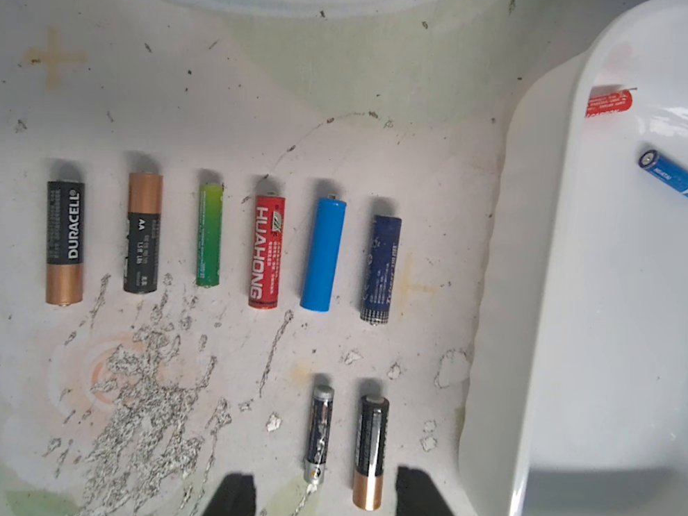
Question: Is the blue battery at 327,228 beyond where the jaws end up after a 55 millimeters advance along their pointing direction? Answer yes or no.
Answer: yes

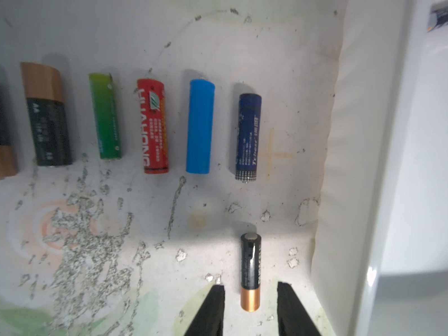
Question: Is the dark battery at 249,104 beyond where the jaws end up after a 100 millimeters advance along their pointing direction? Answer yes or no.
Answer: no

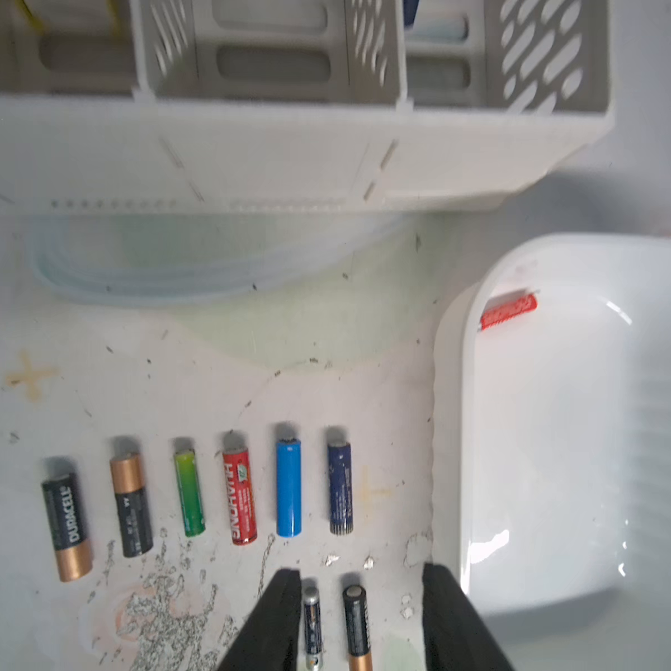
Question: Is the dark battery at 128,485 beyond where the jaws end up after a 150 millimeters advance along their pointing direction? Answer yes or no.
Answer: no

